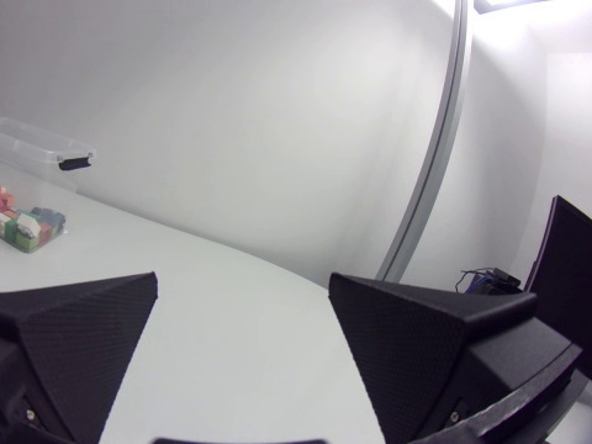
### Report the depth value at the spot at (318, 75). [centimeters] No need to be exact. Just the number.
76

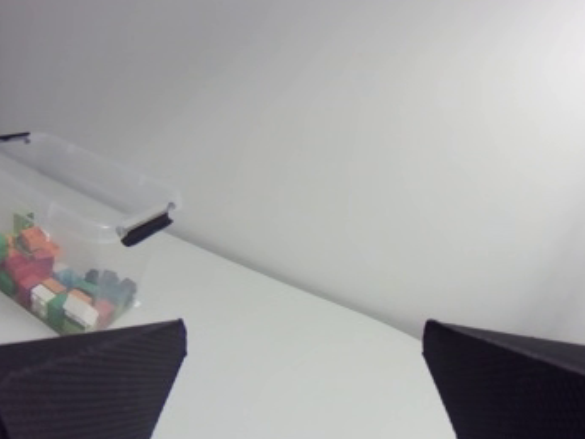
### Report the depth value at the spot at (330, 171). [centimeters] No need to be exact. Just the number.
72

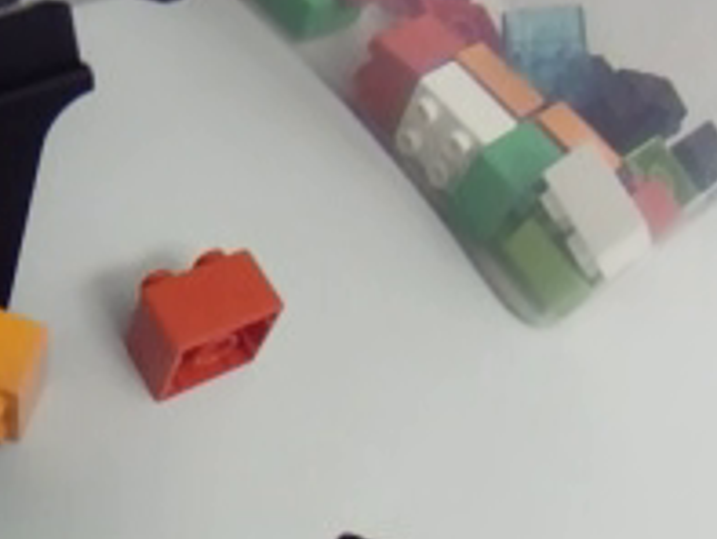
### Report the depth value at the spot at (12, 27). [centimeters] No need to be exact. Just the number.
16

